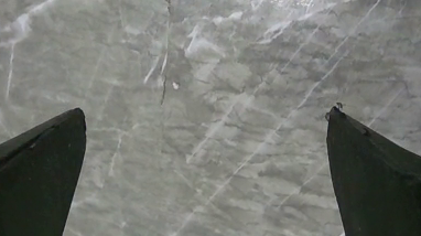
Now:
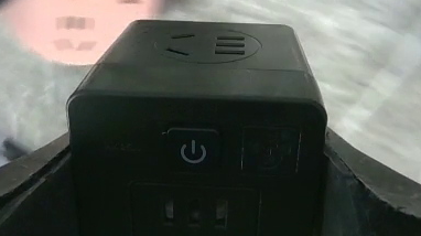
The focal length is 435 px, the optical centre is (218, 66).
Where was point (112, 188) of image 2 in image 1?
moved
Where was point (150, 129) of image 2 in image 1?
moved
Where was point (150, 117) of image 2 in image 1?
moved
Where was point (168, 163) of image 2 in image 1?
moved
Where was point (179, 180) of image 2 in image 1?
moved
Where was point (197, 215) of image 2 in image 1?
moved
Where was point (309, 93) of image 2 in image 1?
moved
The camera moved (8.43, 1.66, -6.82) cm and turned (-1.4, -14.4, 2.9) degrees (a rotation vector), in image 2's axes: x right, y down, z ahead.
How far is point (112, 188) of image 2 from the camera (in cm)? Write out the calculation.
Match in image 1: it moved, so can't triangulate
Depth ~ 10.3 cm
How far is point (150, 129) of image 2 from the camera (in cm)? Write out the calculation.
Match in image 1: it moved, so can't triangulate
Depth ~ 9.7 cm
